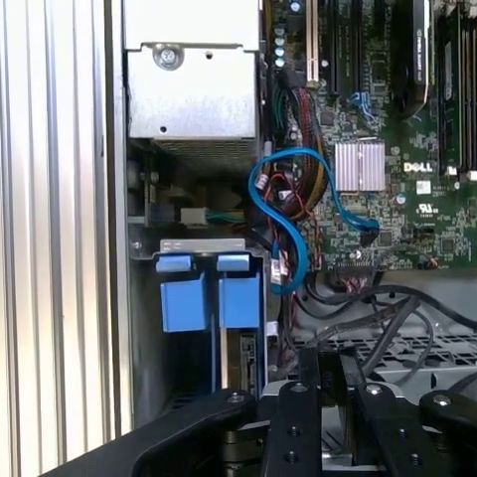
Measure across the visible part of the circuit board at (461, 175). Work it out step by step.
Physical size: about 21.1 cm
Opposite edges: (459, 21), (463, 266)
Apparent size = sqrt((463 - 459)^2 + (266 - 21)^2) = 245 px
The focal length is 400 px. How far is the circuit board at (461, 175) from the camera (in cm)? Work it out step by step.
Depth = focal length * physical size / apparent size = 400 * 21.1 / 245 = 34.4 cm
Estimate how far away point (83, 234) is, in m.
0.344
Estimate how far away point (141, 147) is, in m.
0.211
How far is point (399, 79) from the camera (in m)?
0.312
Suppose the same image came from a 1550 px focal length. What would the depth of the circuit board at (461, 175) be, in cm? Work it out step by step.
Depth = focal length * physical size / apparent size = 1550 * 21.1 / 245 = 133.5 cm
